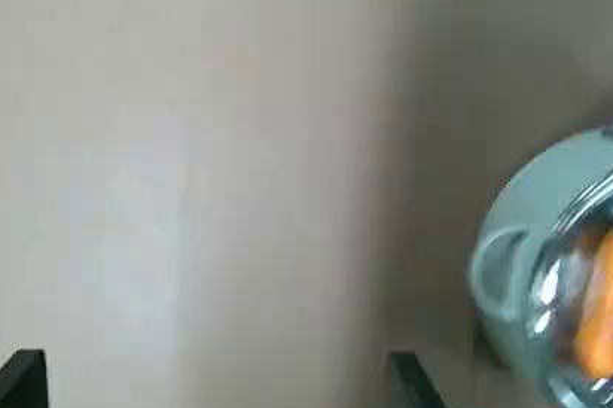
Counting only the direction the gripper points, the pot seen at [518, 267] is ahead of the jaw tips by 0.256 m.
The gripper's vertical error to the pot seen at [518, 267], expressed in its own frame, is 0.050 m down.
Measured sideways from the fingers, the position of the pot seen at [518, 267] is 0.196 m to the right.
